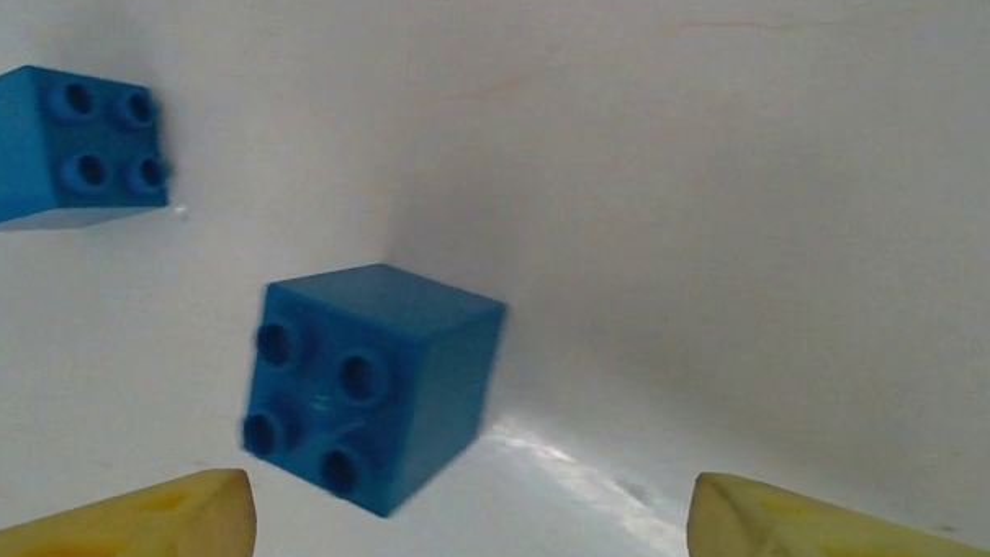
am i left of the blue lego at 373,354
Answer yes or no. no
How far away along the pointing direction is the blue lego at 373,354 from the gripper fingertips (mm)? 14 millimeters
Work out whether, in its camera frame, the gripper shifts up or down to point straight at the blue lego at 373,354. up
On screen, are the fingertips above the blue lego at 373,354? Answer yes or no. no
